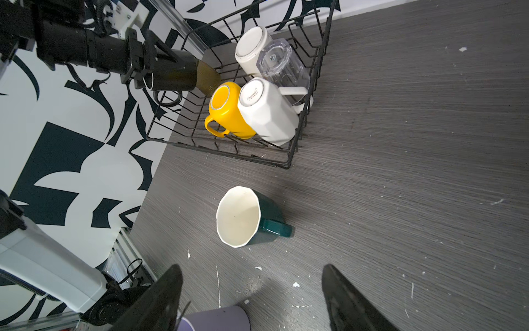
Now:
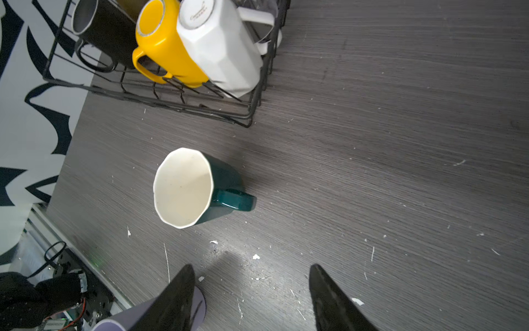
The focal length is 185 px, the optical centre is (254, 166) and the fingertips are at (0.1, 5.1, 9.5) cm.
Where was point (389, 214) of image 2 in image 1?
[426, 250]
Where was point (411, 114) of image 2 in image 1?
[439, 156]
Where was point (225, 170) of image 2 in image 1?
[270, 204]
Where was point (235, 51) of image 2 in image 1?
[277, 117]
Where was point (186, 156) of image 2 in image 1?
[240, 192]
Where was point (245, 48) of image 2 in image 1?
[285, 113]
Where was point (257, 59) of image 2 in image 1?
[294, 118]
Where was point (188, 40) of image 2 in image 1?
[245, 113]
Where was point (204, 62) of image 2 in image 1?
[254, 125]
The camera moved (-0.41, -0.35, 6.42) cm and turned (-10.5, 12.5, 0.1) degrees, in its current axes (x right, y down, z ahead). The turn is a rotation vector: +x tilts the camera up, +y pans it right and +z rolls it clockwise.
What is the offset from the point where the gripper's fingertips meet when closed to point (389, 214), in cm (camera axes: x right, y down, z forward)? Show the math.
Same point in image 1: (426, 250)
Lens distortion: small
With the camera's turn undone = (426, 250) rotated by (10.5, -12.5, -0.1) degrees = (356, 203)
Shift in x = 356 − 389 = -33 px
Pixels from centre = 356 − 254 = 102 px
Depth = (focal length × move right − pixels from centre × move ahead) / shift = (185 × (-0.41) − 102 × 6.42) / (-33) = (-75.85 − 654.84) / (-33) = -730.69 / (-33) = 22.1 cm
Right of the camera ≈ 16.1 cm
Down from the camera ≈ 5.3 cm
Offset = (right, down, depth) − fingertips = (16.1, 5.3, 22.1) − (0.1, 5.1, 9.5) = (16.0, 0.2, 12.6) cm
Between the fingers? no
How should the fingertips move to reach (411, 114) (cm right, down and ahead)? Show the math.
Same point in image 1: (439, 156)
Lens distortion: small
With the camera's turn undone = (439, 156) rotated by (10.5, -12.5, -0.1) degrees = (375, 125)
Shift in x = 375 − 411 = -36 px
Pixels from centre = 375 − 254 = 121 px
Depth = (focal length × move right − pixels from centre × move ahead) / shift = (185 × (-0.41) − 121 × 6.42) / (-36) = (-75.85 − 776.82) / (-36) = -852.67 / (-36) = 23.7 cm
Right of the camera ≈ 20.2 cm
Down from the camera ≈ -6.2 cm
Offset = (right, down, depth) − fingertips = (20.2, -6.2, 23.7) − (0.1, 5.1, 9.5) = (20.1, -11.3, 14.2) cm
Between the fingers? no
